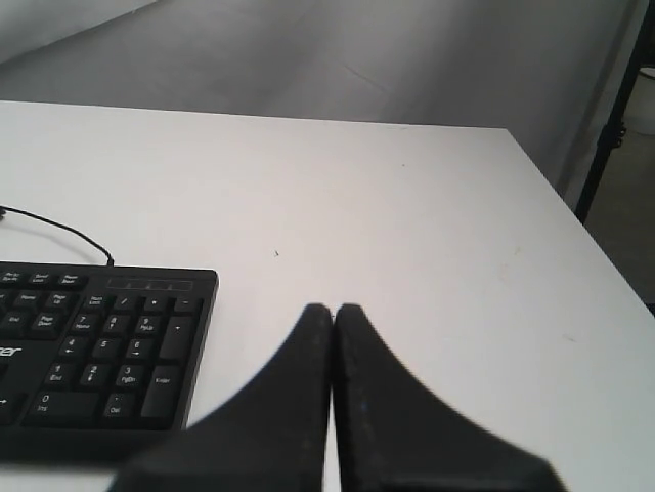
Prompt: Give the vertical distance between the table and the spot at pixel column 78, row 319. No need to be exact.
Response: Roughly 23 mm.

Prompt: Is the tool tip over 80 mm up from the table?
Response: Yes.

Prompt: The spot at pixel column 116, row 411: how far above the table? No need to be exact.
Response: Roughly 20 mm.

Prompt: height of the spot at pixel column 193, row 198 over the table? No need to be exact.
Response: Roughly 0 mm.

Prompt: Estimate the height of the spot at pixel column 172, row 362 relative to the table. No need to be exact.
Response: Roughly 21 mm.

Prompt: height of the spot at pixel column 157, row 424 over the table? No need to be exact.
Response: Roughly 17 mm.

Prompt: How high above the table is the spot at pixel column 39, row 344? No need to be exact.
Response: Roughly 20 mm.

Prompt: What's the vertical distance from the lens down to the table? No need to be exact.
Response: Roughly 263 mm.

